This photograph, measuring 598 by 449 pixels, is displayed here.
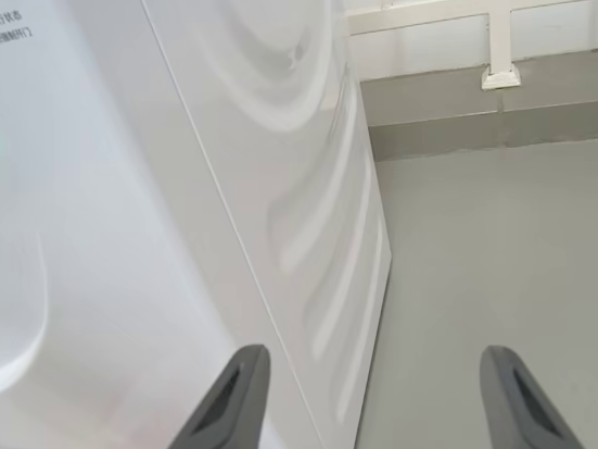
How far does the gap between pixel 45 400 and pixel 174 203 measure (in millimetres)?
231

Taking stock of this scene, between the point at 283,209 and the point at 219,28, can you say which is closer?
the point at 219,28

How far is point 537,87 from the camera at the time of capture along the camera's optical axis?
107.8cm

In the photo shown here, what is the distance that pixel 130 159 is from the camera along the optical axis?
266 millimetres

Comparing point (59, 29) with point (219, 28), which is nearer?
point (59, 29)

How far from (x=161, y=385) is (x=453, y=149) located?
86.3cm

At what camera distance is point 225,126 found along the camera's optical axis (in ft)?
1.120

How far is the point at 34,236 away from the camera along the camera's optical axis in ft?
1.034

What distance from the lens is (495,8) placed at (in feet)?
3.501

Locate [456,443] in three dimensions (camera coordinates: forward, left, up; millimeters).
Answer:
(538, -170, -237)

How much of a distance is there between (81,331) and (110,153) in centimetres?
14.0

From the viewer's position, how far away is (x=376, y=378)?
2.115 feet

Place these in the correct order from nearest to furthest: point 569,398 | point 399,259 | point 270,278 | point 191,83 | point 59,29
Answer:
1. point 59,29
2. point 191,83
3. point 270,278
4. point 569,398
5. point 399,259

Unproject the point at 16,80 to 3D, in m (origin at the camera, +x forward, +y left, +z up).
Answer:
(0.256, 0.121, 0.060)

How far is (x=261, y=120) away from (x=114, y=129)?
149mm

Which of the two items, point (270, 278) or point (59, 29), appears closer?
point (59, 29)

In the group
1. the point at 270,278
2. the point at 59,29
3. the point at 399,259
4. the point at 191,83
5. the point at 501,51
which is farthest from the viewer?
the point at 501,51

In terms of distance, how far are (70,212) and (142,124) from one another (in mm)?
65

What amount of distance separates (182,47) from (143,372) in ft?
0.667

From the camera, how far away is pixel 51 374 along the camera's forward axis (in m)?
0.385

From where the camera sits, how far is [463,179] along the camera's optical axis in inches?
38.81

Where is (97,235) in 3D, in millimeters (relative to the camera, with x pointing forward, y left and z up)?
(296, 106, -7)

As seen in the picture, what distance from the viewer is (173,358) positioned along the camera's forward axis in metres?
0.343
